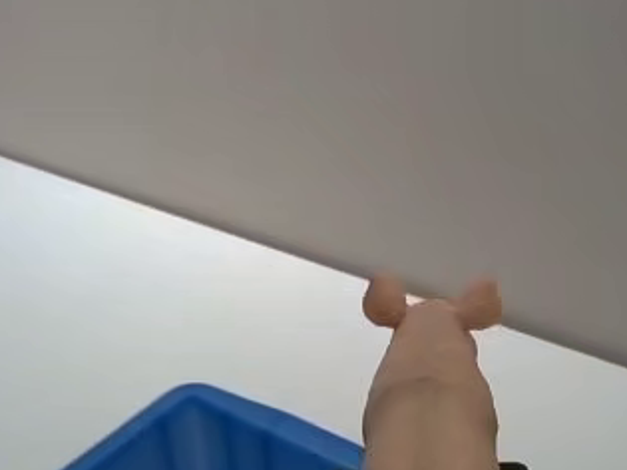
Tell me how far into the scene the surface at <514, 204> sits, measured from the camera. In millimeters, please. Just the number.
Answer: 490
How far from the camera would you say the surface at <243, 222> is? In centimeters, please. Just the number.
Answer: 64.6
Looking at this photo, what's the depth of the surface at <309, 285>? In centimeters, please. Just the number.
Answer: 57.1
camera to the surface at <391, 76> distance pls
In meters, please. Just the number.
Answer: 0.515
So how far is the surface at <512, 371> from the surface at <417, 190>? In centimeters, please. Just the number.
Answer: 14.0
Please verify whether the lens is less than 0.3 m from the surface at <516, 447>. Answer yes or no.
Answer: no
